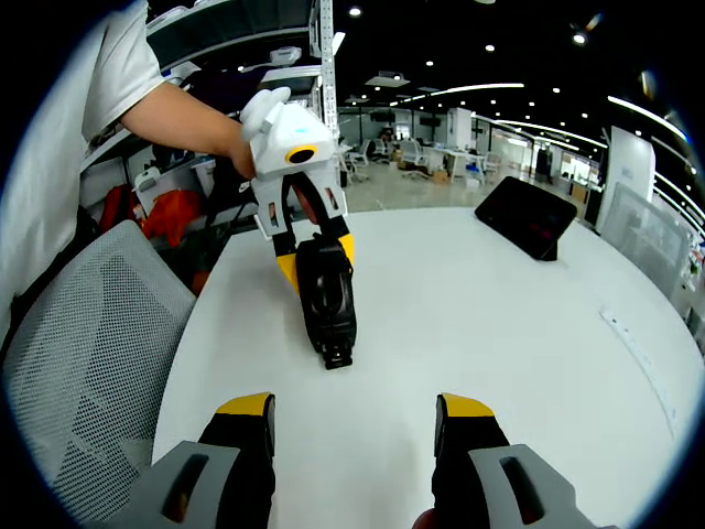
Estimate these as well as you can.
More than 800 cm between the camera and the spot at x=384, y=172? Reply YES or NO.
NO
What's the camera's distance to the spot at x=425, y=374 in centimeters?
Roughly 18 cm
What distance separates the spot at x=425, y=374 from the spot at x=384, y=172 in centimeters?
Roughly 469 cm
